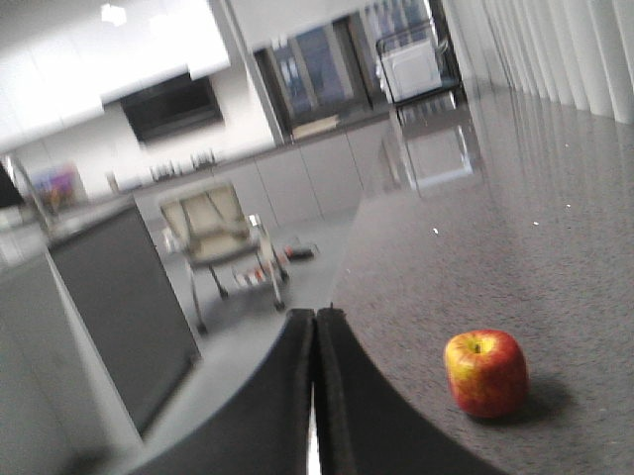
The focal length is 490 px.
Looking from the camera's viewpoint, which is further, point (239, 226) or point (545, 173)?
point (239, 226)

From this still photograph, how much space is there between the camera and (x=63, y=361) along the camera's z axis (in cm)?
193.8

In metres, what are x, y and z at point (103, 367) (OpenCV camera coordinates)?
(-0.826, 0.572, 1.925)

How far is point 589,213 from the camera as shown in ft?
2.528

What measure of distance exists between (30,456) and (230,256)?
4.297 ft

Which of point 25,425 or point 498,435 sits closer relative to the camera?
point 498,435

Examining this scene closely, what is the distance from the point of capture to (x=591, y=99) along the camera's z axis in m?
1.354

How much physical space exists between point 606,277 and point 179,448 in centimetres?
62.6

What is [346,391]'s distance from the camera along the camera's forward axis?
0.085m

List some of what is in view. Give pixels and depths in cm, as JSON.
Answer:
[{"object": "apple", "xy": [485, 372], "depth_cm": 39.7}]

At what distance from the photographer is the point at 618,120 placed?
1214 millimetres

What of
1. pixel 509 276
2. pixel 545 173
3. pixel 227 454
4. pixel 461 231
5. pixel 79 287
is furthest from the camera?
pixel 79 287

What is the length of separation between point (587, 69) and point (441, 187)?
1.762 feet

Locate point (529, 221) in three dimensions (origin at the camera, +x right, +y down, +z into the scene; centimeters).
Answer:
(35.5, -0.1, 81.6)

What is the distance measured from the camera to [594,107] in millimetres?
1355

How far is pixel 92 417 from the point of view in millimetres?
2012

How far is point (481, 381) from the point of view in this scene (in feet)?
1.305

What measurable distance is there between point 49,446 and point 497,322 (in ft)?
6.802
